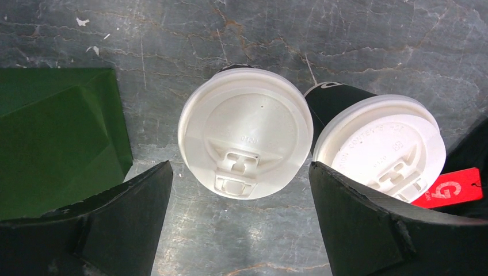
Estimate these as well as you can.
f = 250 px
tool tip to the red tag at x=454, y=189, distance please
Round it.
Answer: 31 centimetres
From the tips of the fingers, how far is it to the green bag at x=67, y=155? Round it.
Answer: 12 centimetres
